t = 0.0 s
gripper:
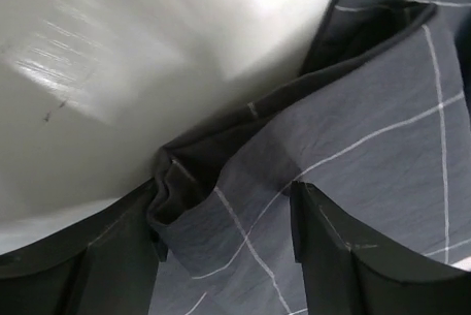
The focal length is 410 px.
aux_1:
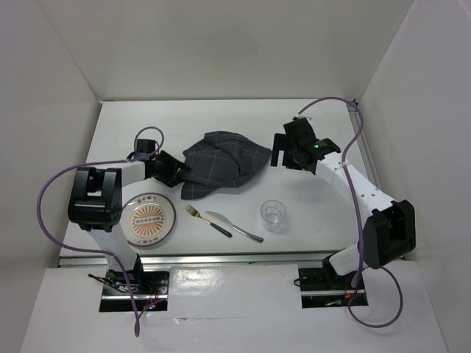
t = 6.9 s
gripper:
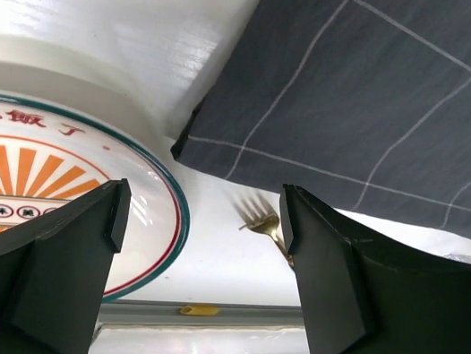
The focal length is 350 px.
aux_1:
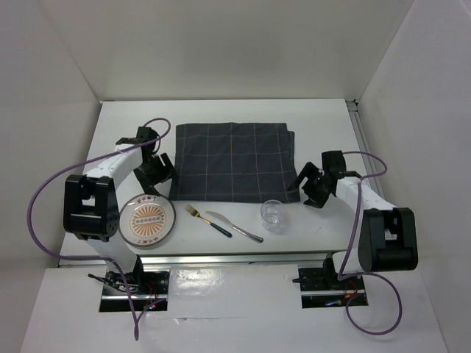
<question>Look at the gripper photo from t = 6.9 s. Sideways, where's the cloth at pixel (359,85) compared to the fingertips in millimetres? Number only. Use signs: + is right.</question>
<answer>79</answer>
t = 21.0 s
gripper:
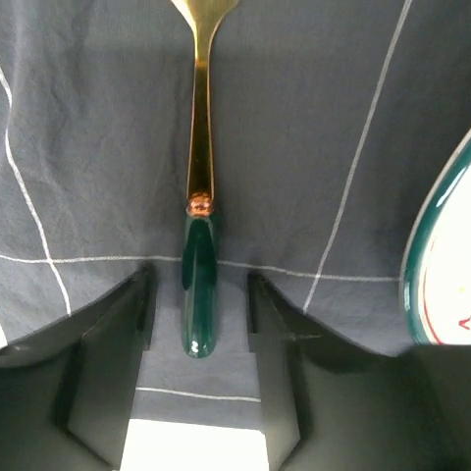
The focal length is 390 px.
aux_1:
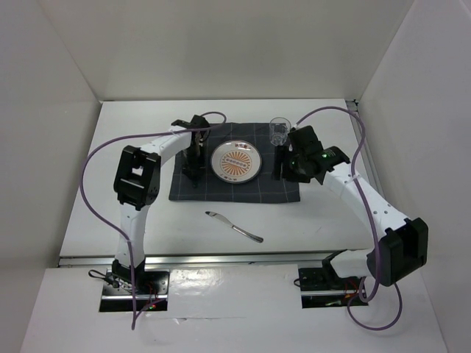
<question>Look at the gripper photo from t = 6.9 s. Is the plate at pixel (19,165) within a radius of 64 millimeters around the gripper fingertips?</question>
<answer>No</answer>
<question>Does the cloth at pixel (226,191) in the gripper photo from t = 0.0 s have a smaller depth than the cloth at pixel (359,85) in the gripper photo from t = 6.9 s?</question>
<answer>Yes</answer>
